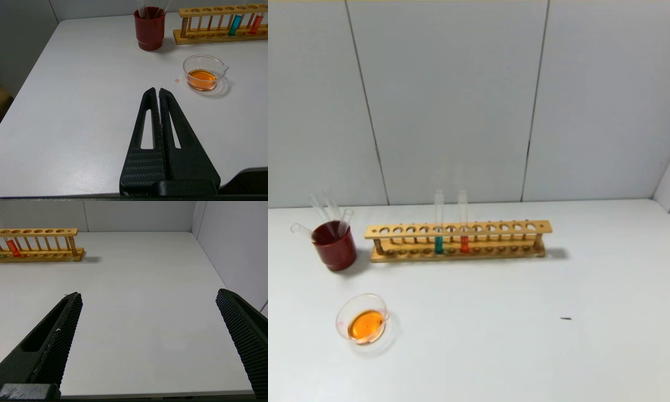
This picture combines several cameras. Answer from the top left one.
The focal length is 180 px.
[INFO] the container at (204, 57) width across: 0.088 m
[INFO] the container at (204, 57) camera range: 0.419 m
